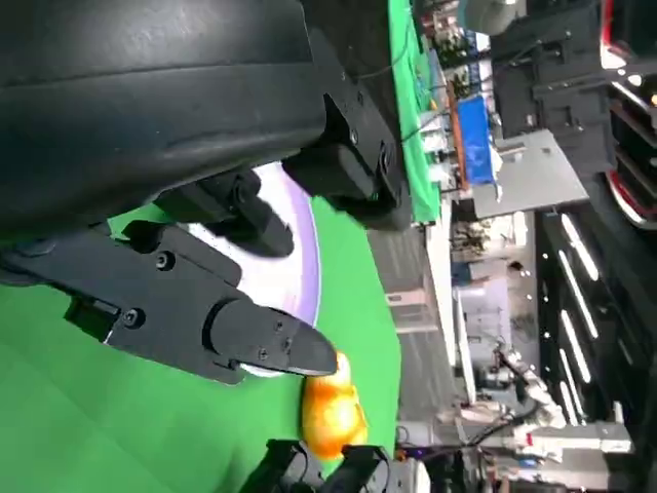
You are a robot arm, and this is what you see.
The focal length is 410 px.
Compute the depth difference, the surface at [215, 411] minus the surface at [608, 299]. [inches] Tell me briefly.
Approximately -170.2 in.
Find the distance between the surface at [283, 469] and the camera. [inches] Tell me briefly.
Its depth is about 9.4 in.
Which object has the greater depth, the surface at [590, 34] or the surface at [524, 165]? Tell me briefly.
The surface at [590, 34], I'd say.
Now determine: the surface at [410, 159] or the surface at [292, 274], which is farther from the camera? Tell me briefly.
The surface at [410, 159] is further.
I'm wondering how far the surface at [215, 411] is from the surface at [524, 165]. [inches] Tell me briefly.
I'd say 60.9 in.
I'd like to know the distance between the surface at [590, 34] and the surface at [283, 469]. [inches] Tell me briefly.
103.3 in
